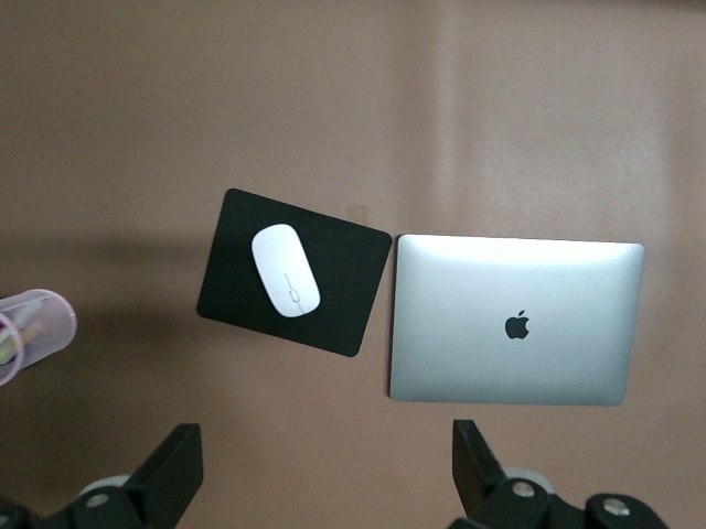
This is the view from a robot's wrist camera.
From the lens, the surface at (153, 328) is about 53 centimeters away.
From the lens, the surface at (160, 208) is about 51 centimeters away.
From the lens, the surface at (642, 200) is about 52 centimeters away.
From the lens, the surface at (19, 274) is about 52 centimeters away.
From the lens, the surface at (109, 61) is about 48 centimeters away.
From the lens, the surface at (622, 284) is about 52 centimeters away.
